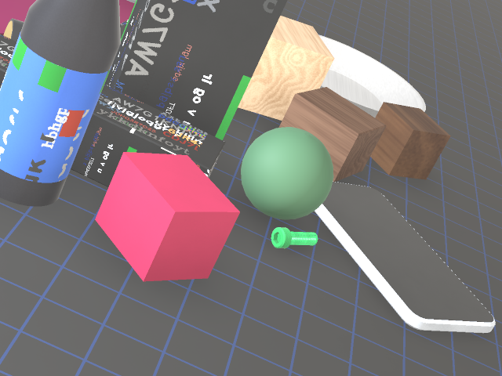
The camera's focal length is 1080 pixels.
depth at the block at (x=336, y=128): 74 centimeters.
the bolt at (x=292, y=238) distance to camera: 63 centimeters.
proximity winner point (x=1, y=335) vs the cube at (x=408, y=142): Point (x=1, y=335).
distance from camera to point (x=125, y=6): 87 centimeters.
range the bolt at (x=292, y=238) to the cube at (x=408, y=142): 20 centimeters.
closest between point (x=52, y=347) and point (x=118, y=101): Point (x=52, y=347).
